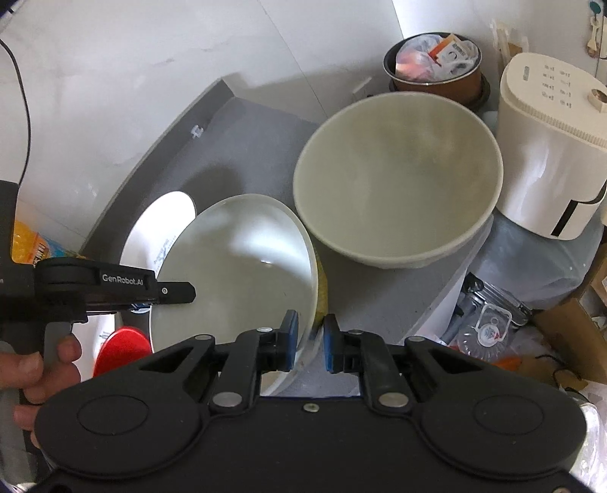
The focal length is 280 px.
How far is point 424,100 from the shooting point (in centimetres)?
19.1

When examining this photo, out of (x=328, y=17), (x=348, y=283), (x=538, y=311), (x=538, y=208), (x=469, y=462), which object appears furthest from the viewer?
(x=538, y=311)

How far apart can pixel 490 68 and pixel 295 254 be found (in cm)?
66.9

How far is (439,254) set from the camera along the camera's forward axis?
0.465ft

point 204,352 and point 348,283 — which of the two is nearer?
point 204,352

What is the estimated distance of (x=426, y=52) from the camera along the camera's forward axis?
462 mm

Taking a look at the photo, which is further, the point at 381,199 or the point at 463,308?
the point at 463,308

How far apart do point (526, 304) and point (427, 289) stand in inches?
21.32

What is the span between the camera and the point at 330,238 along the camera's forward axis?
17.2cm

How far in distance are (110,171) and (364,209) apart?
46.2cm

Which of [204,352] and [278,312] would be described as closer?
[204,352]

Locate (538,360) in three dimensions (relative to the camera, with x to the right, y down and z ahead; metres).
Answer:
(0.643, 0.311, 0.559)

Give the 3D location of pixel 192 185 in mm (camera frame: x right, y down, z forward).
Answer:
(-183, -100, 399)

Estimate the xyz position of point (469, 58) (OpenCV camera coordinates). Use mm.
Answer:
(329, -400, 414)

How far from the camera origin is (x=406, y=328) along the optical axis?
20.2cm

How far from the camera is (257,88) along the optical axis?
0.509 metres

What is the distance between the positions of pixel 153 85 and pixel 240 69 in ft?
0.575

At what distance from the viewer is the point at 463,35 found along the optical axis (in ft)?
1.563

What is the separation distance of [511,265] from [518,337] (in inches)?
14.43

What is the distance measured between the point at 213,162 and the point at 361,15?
552 millimetres

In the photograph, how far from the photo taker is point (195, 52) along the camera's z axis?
38.3 centimetres

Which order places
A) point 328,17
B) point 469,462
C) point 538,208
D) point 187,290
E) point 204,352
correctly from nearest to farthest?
point 469,462 → point 204,352 → point 187,290 → point 538,208 → point 328,17

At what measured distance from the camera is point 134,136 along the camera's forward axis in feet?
1.334
